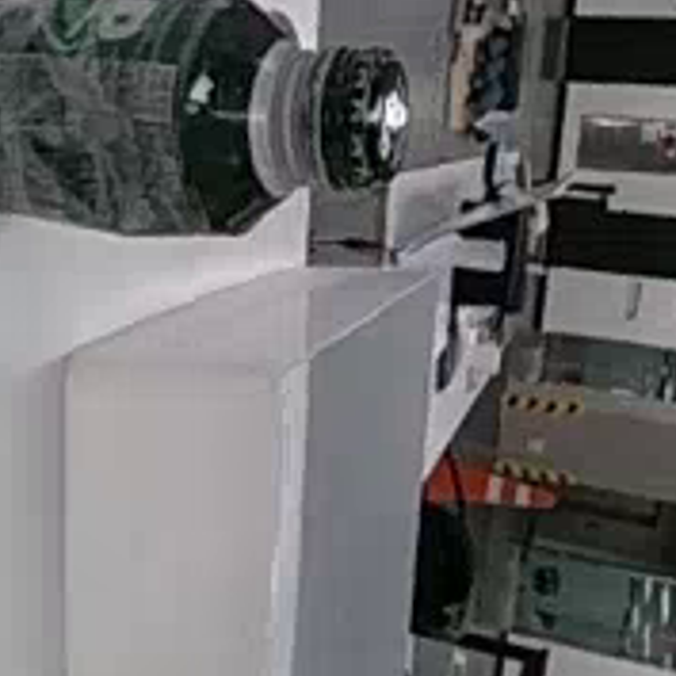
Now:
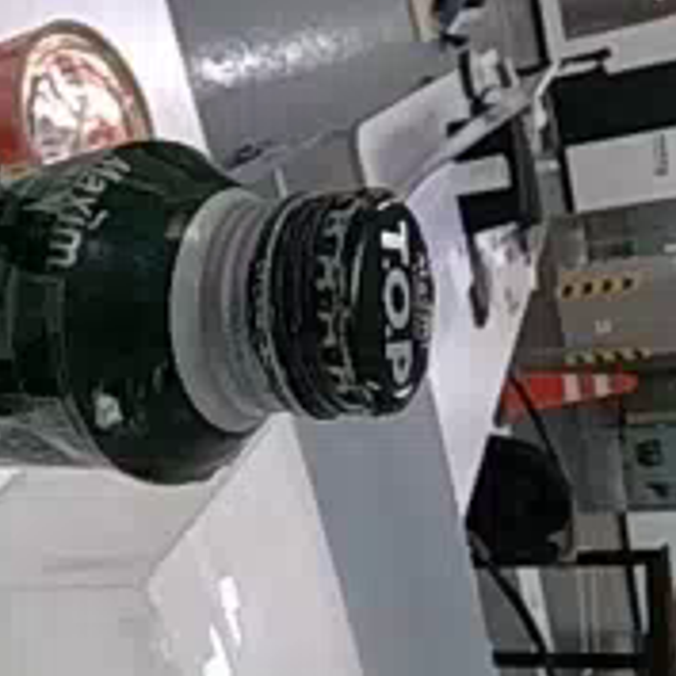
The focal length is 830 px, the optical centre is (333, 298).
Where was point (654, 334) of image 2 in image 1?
[582, 463]
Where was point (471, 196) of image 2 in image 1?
[466, 271]
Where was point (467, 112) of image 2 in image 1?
[482, 196]
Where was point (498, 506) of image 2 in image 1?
hidden
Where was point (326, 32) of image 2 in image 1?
hidden
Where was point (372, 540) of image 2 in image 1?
[341, 494]
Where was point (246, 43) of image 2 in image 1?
hidden
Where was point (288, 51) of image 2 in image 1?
hidden
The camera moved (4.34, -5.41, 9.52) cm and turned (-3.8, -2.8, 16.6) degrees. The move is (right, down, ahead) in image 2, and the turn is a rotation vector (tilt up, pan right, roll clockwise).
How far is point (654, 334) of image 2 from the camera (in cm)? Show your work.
Same point in image 1: (582, 463)
Lens distortion: small
With the camera's turn undone = (582, 463) rotated by (3.8, 2.8, -16.6) degrees = (654, 325)
Parallax in y = 325 - 334 = -9 px, too small to triangulate
Depth ≈ 788.2 cm
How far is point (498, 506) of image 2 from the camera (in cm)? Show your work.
Same point in image 1: hidden, so can't triangulate
Depth ≈ 177.6 cm
